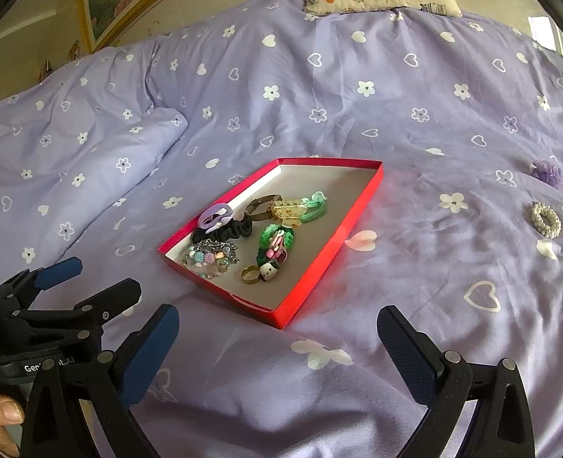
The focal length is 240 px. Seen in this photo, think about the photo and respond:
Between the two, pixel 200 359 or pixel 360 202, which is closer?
pixel 200 359

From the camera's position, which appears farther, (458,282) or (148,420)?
(458,282)

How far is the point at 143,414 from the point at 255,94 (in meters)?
0.670

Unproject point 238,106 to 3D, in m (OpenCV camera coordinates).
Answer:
(-0.117, -0.344, 0.596)

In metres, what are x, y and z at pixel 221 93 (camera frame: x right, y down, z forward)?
(-0.173, -0.402, 0.608)

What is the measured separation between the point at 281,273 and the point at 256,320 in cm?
6.4

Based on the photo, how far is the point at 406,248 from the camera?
0.723 ft

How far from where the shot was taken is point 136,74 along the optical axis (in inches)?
26.29

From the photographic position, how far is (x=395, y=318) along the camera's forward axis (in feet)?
0.293

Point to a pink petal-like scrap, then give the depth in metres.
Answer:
[362,240], 0.248 metres

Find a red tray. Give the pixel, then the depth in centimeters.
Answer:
(318,265), 20.9 centimeters

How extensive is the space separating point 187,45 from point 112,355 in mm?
875

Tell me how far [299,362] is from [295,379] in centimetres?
1.2

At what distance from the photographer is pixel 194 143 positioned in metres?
0.663

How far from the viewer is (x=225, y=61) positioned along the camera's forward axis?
0.552 m

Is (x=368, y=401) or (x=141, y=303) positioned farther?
(x=141, y=303)

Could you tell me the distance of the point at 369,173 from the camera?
35.3 cm

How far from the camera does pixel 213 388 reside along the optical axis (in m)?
0.127

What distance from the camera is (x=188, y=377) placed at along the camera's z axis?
0.139m
